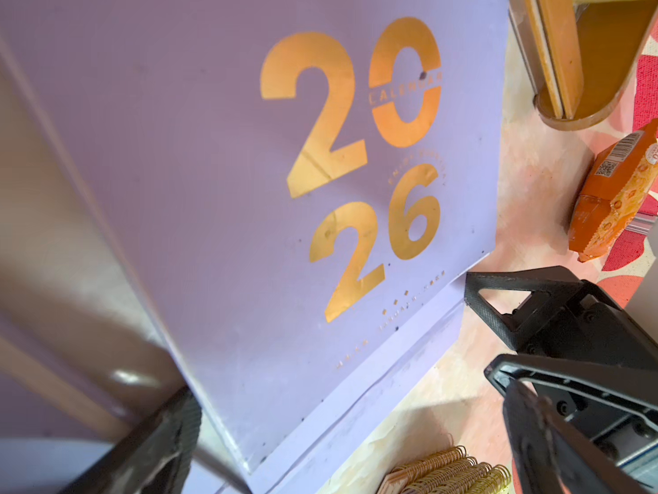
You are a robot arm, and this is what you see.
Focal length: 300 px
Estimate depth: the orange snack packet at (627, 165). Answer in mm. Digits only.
286
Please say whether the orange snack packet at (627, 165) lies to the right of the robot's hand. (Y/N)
Y
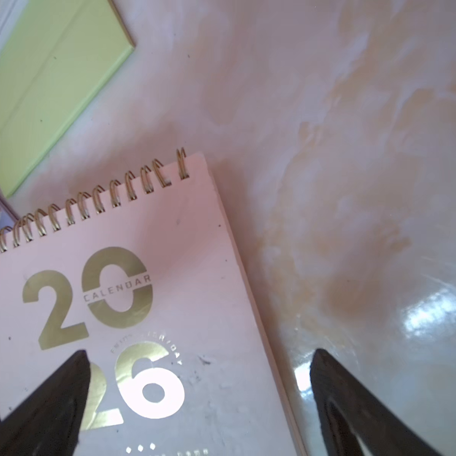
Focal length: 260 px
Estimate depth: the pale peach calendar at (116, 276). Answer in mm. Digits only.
121
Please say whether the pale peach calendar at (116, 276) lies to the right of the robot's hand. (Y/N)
N
